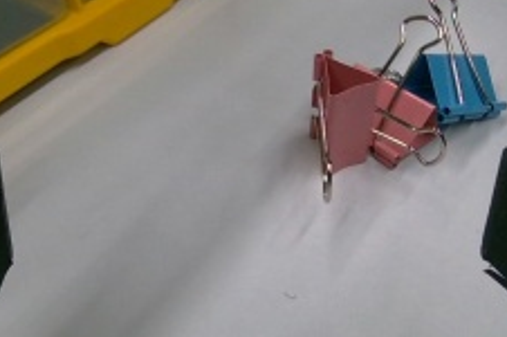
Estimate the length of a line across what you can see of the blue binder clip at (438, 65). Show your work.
True size: about 3.0 cm
Opposite edges: (406, 82), (470, 50)
Apparent size = sqrt((470 - 406)^2 + (82 - 50)^2) = 72 px
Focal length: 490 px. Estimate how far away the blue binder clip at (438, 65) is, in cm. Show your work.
Distance = focal length * true size / apparent size = 490 * 3.0 / 72 = 20.4 cm
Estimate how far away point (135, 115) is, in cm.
23.8
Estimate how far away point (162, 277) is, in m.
0.174
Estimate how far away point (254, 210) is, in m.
0.191
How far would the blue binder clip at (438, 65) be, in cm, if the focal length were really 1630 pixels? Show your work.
Distance = focal length * true size / apparent size = 1630 * 3.0 / 72 = 67.9 cm
